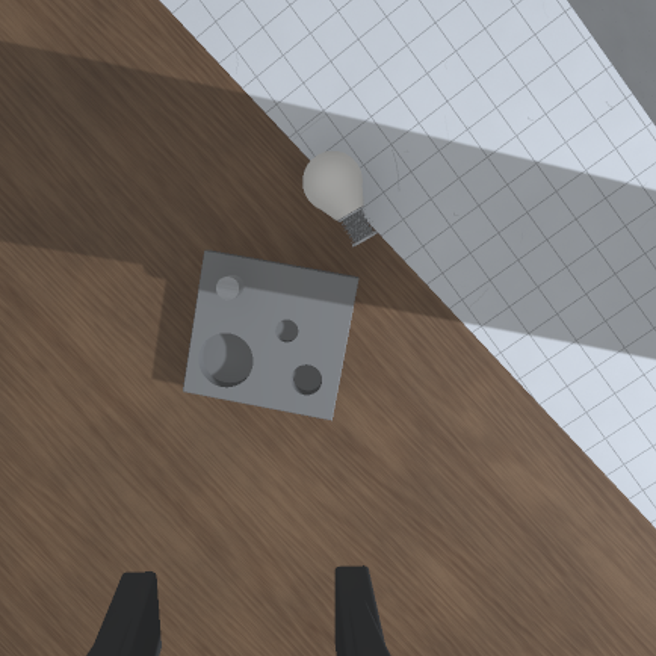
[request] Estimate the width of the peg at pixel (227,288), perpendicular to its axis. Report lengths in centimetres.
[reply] 1.3
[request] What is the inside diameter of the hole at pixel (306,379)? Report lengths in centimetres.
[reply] 1.8
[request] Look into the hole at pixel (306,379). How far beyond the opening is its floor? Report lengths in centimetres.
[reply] 1.1
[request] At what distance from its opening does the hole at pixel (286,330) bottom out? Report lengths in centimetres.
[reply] 0.6
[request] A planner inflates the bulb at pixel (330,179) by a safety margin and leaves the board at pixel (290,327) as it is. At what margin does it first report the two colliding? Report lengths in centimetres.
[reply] 1.7
